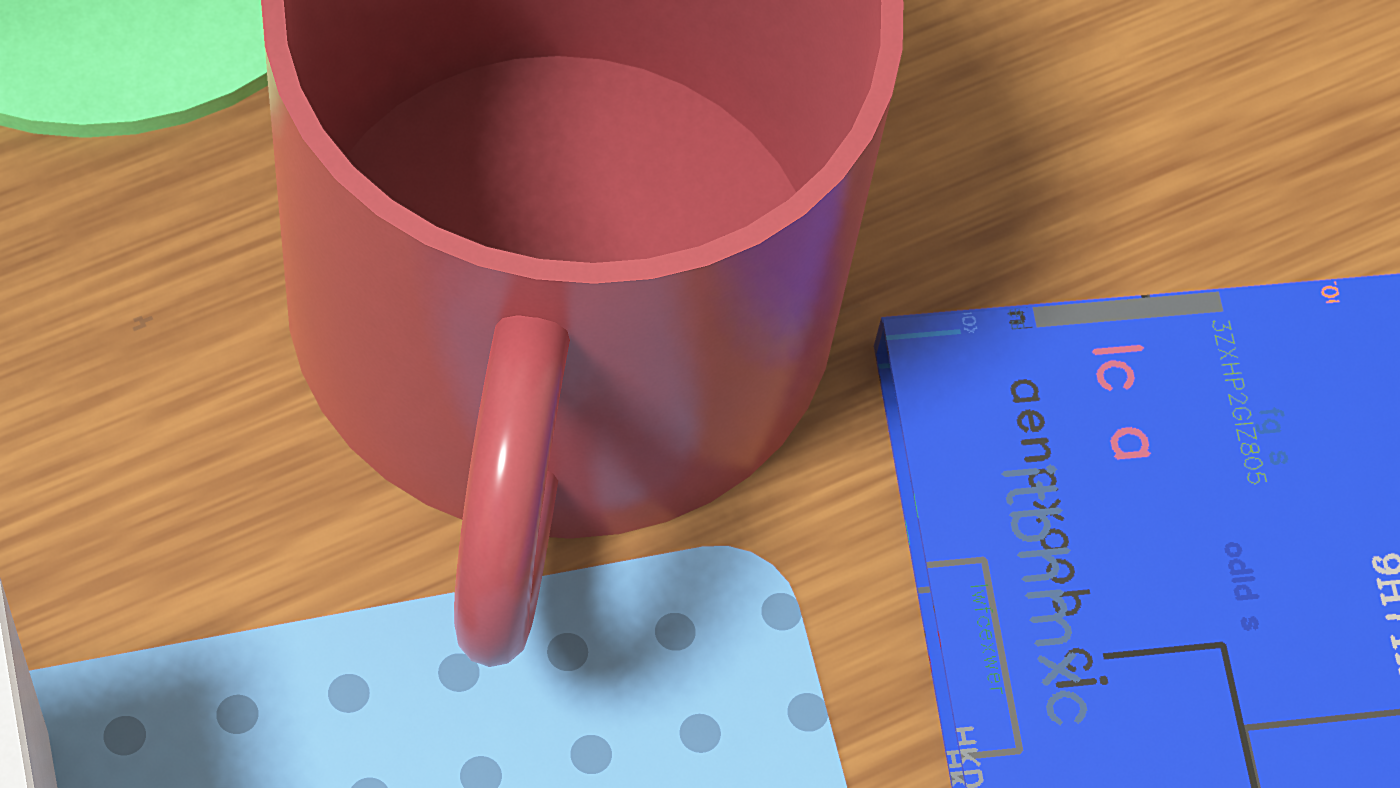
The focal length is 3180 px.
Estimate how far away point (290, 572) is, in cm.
47.2
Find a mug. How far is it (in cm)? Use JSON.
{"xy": [575, 182], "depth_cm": 50.0}
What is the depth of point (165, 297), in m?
0.491
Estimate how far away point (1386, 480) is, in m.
0.480
